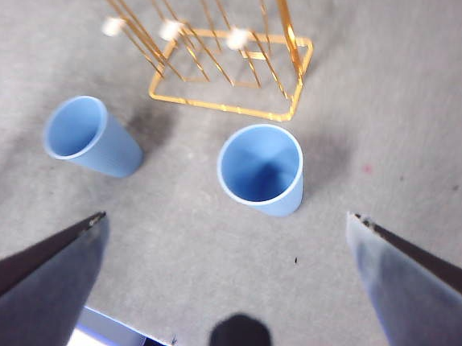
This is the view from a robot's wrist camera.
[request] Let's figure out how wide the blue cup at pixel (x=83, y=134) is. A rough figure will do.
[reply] About 8 centimetres, judging by the image.
